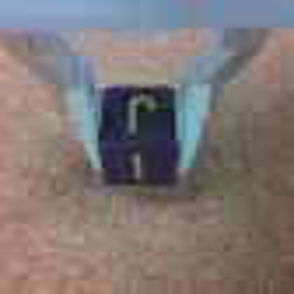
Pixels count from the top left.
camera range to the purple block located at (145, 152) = 6.7 in
